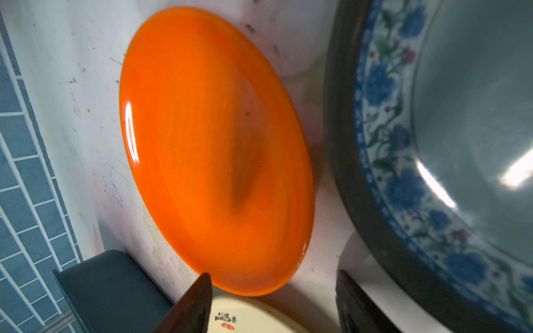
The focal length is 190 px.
### How far must the end effector travel sideways and vertically to aim directly at the blue-patterned plate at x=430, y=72?
4.7 centimeters right / 8.8 centimeters up

